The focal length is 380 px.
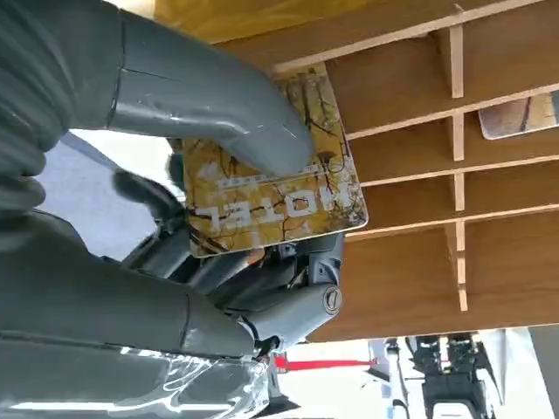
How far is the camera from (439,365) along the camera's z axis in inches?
76.28

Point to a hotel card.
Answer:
(271, 188)

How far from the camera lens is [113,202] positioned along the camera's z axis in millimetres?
2208

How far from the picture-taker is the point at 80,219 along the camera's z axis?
239.9 cm

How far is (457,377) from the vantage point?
73.09 inches

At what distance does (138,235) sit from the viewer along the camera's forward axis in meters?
2.603

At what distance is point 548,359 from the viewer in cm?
32.4
